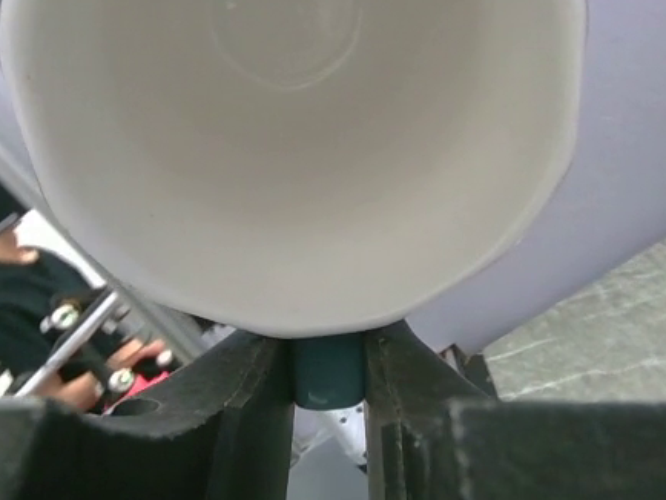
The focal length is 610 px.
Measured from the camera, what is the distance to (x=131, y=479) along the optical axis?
0.154 ft

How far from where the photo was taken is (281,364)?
10.5cm

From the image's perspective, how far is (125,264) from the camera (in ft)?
0.320

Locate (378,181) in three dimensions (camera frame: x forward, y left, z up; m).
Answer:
(0.114, -0.009, 0.013)

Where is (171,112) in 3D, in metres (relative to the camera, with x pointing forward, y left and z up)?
(0.109, 0.029, 0.025)

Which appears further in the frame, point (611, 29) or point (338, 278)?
point (611, 29)

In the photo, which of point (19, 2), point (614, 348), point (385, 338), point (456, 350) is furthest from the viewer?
point (456, 350)

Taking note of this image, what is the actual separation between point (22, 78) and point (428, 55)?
0.067m

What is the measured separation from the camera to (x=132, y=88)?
103 mm

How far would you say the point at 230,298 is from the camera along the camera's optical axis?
4.09 inches

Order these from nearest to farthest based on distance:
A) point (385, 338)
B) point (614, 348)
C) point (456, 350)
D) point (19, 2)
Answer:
point (19, 2) → point (385, 338) → point (614, 348) → point (456, 350)

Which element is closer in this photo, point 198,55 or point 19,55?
point 19,55

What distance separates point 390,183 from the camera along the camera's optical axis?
0.113 metres

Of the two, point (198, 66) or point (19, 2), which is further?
point (198, 66)

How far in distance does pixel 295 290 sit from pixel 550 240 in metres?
0.782

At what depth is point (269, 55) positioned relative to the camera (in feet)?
0.377

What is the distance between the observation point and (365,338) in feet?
0.362

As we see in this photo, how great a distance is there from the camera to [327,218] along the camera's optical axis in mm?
113

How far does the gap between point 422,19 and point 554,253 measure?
0.786 metres

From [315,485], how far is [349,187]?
0.828 meters

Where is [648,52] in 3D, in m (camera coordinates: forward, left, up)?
(0.724, -0.393, 0.245)

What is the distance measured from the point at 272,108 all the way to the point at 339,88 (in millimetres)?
14

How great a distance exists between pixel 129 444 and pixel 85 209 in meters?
0.059
